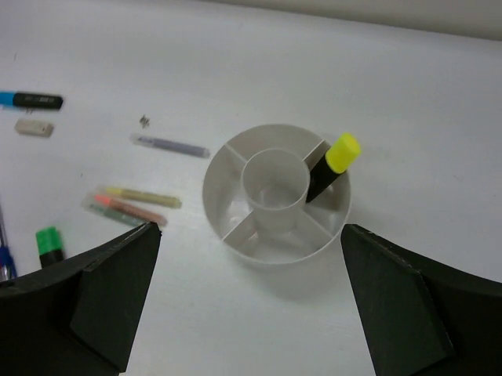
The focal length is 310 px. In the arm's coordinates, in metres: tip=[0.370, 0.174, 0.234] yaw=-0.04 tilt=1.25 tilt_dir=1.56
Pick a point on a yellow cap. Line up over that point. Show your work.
Yellow cap: pixel (346, 149)
Spot straight below the gripper: (268, 280)
Gap right in the image ≈ 0.076 m
Gap up in the image ≈ 0.099 m
Image right, in the arm's axes = (cos(yaw), sin(yaw)) = (cos(-0.04), sin(-0.04)) = (0.999, -0.040)
Image up, in the arm's axes = (-sin(yaw), cos(yaw)) = (0.040, 0.999)
Move = gap right * image right + gap up * image up = 0.076 * (0.999, -0.040) + 0.099 * (0.040, 0.999) = (0.080, 0.096) m
Goal = tip + move = (0.370, 0.174) + (0.080, 0.096) = (0.450, 0.270) m
Length of the move = sqrt(0.080^2 + 0.096^2) = 0.125 m
Lined up before the move (within 0.02 m)? 0.125 >= 0.02, so no
